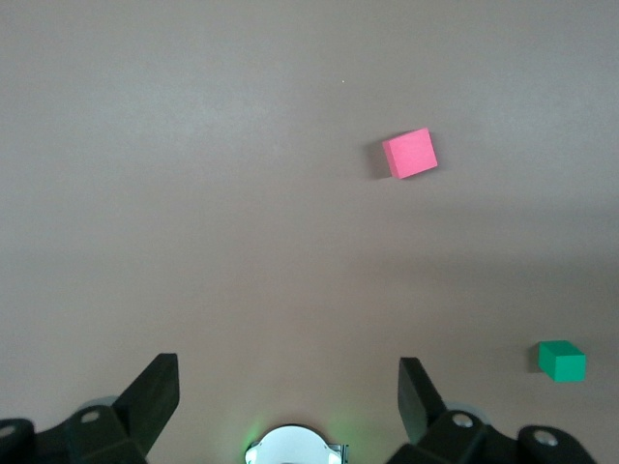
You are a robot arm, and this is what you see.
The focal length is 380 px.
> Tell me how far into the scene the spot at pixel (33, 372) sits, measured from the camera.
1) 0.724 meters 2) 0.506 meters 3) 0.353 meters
1)
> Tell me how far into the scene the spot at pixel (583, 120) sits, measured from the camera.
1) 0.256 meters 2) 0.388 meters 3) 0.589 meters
3)
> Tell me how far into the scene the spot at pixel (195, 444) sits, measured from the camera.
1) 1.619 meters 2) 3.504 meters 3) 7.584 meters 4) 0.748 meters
4)
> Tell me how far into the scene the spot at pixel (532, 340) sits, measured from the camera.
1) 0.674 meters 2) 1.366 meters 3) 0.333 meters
1)
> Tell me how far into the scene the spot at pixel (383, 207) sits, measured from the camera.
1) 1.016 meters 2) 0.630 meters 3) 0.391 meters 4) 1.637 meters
2)
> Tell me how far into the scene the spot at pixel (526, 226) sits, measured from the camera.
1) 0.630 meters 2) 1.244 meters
1)
